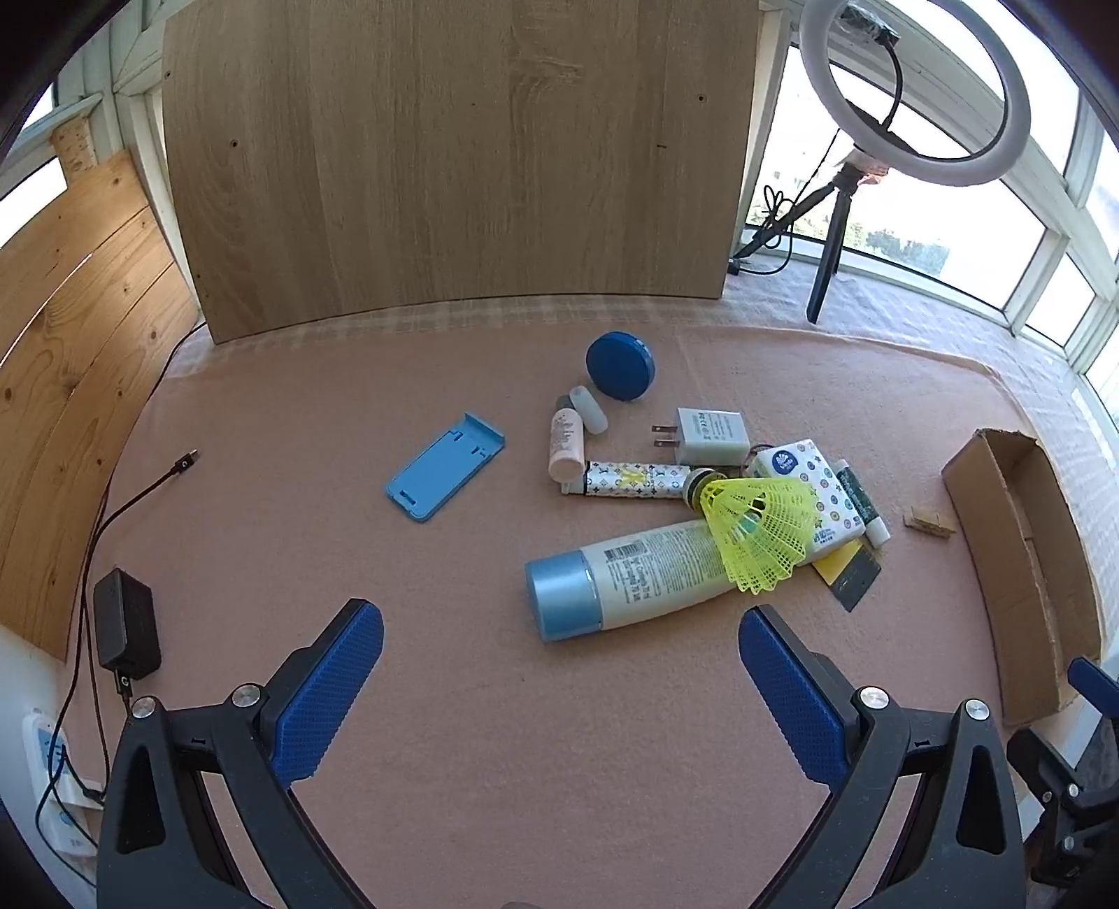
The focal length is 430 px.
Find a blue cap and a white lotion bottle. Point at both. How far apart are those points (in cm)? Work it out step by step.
Blue cap: pixel (619, 361), depth ≈ 28.3 cm
White lotion bottle: pixel (643, 575), depth ≈ 20.6 cm
Offset in the image plane ≈ 12.7 cm
Depth offset = 28.3 - 20.6 = 7.7 cm
Total distance = √(offset in the image plane² + depth offset²) = √(12.7² + 7.7²) = 14.9 cm
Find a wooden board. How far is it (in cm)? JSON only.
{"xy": [378, 152], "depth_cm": 25.7}
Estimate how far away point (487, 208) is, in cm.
31.3
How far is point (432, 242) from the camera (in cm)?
32.8
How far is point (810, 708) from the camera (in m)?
0.067
